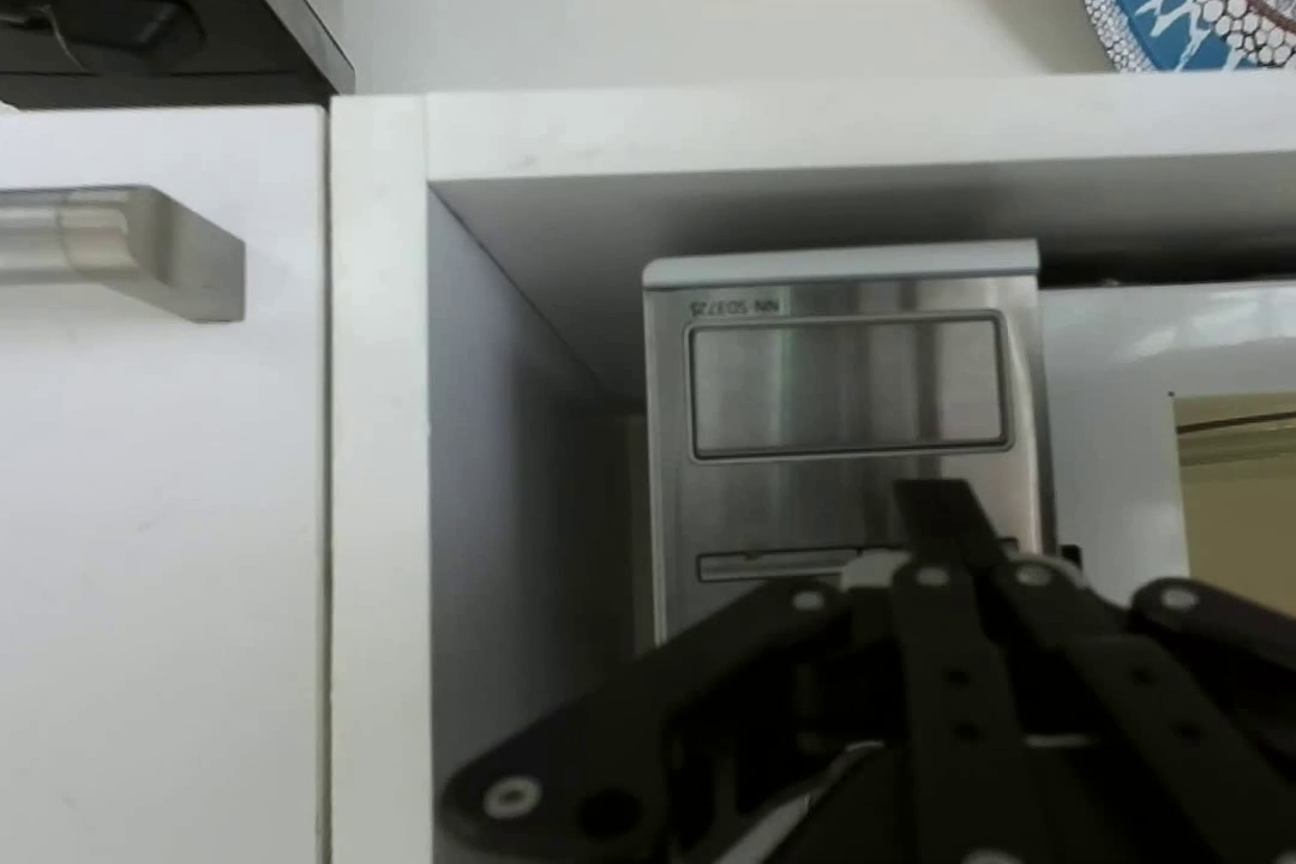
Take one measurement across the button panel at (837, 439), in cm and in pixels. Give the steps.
Real size ≈ 8.5 cm
Edge pixels: (648, 450), (1046, 428)
Size in pixels = √((1046 - 648)² + (450 - 428)²) = 399 px
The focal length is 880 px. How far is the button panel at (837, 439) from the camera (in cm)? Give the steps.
Distance from the camera = focal length · real size / size in pixels = 880 · 8.5 / 399 = 18.7 cm
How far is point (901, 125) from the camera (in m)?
0.183
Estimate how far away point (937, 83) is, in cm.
18.4
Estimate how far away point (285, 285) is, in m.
0.176
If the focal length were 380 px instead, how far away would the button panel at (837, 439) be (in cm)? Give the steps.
Distance from the camera = focal length · real size / size in pixels = 380 · 8.5 / 399 = 8.1 cm
